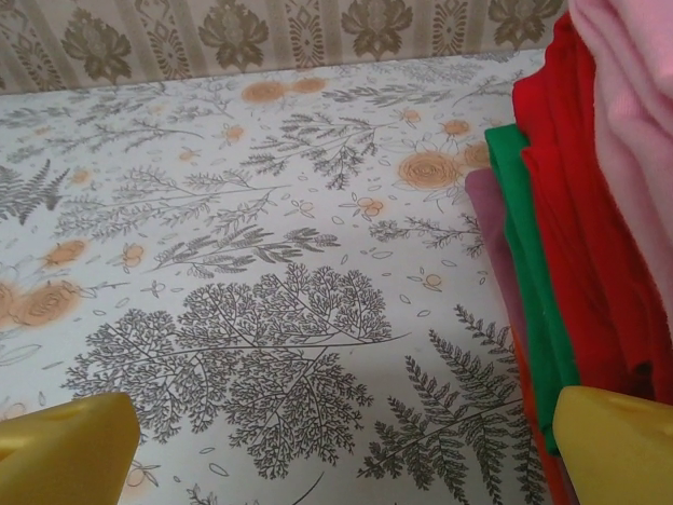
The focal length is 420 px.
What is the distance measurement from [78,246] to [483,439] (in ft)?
0.82

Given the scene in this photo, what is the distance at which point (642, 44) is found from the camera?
0.11m

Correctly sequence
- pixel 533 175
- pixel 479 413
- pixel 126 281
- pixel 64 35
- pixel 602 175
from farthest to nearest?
pixel 64 35 → pixel 126 281 → pixel 479 413 → pixel 533 175 → pixel 602 175

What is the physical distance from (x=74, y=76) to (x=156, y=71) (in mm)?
89

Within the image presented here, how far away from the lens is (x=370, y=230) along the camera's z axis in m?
0.25

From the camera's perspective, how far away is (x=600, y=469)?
8.0 centimetres

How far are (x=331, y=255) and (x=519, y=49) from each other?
0.33 metres

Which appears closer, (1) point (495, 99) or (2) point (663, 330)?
(2) point (663, 330)

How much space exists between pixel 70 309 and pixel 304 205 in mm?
143

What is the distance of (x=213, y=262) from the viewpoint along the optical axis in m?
0.24

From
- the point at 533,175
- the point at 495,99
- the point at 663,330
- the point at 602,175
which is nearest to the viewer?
the point at 663,330

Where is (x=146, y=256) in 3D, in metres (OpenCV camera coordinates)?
(-0.112, 0.002, 0.249)

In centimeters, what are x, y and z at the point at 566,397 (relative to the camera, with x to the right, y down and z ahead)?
(5.0, 3.1, 9.0)

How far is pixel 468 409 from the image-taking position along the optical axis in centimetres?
17.2

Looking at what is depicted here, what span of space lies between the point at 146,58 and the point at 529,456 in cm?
47.2

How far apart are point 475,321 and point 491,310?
0.01 metres

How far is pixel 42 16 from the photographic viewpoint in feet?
1.32

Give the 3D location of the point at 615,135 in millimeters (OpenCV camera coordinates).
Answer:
(78, -33, 116)

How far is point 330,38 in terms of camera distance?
41.5cm

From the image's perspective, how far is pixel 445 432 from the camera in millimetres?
167

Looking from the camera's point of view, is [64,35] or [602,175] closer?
[602,175]

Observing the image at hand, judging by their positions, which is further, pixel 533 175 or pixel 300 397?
pixel 300 397

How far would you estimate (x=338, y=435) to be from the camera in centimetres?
17.1
